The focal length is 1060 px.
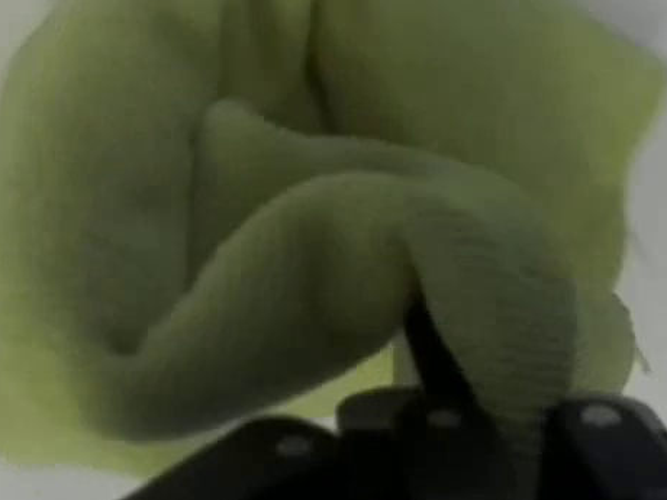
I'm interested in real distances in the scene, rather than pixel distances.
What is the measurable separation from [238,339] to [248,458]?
45mm

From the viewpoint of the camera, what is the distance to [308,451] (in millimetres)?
119

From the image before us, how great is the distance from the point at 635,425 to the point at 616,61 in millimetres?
157

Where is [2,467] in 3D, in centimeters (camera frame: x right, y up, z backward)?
(-8.8, -5.7, -27.7)

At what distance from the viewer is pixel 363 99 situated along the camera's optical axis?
235mm

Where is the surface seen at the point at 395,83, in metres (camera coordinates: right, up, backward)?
(0.013, 0.037, -0.234)

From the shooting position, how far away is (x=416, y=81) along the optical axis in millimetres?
235

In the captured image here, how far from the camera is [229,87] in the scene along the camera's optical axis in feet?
0.733

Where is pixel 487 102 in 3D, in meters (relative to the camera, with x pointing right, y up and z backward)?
(0.035, 0.034, -0.244)

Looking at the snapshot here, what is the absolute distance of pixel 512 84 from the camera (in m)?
0.248

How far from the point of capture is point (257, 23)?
22.5 centimetres

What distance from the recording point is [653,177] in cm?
29.0

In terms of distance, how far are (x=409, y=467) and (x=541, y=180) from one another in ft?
0.506

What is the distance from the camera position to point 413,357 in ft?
0.506

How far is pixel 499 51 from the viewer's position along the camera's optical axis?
9.61 inches
